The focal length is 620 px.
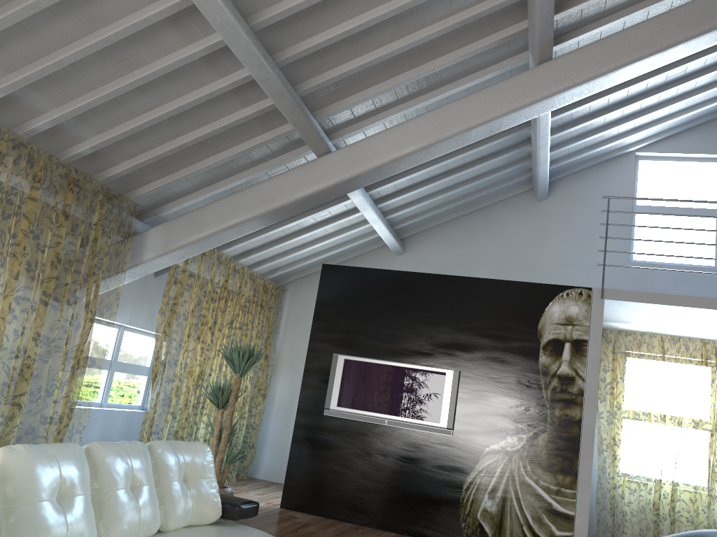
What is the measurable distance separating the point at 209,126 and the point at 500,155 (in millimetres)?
3437

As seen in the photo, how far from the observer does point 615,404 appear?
11976mm

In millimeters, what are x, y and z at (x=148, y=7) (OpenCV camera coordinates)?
(-1271, -1585, 3764)

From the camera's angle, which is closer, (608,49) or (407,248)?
(608,49)

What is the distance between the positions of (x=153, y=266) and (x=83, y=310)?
4.62 meters

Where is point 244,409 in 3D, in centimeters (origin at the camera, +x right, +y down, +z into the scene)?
(-332, 409, 1800)

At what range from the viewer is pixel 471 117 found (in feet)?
16.8

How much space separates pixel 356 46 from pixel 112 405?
4843 mm

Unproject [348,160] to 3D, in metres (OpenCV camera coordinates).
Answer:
(-0.09, -0.93, 5.34)

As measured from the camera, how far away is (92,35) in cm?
383

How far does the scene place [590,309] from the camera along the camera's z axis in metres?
6.15

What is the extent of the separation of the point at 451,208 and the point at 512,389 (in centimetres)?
290

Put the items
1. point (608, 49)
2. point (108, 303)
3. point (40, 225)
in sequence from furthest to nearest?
point (108, 303) → point (40, 225) → point (608, 49)

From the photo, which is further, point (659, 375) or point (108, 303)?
point (659, 375)

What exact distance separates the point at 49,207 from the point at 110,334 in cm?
211

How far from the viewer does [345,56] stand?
186 inches

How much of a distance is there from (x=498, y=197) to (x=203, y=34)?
198 inches

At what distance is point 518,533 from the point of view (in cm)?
570

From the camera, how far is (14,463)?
2191 mm

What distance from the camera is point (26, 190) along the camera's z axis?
26.2ft

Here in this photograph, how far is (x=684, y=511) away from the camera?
11.0 meters

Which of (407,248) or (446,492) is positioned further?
(407,248)

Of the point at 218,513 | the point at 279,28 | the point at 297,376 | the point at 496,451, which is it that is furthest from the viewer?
the point at 297,376
